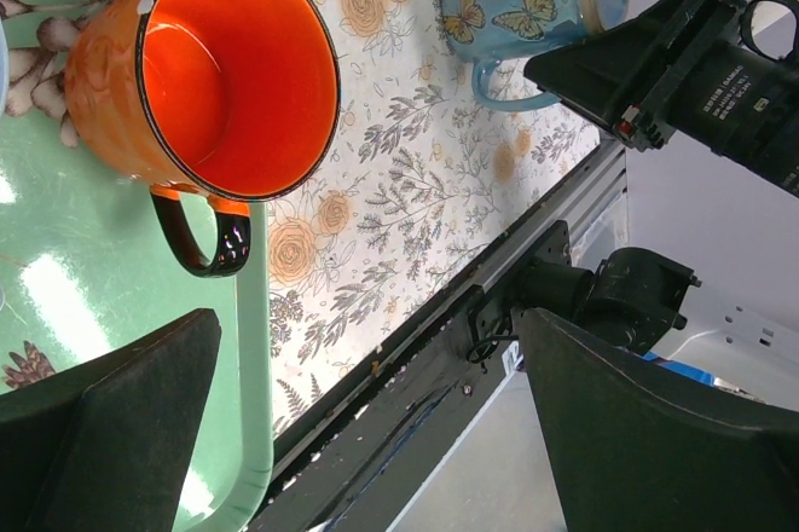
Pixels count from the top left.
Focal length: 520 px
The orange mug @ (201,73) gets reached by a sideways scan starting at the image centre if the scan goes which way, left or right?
Left
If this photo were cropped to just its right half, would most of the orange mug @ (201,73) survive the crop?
No
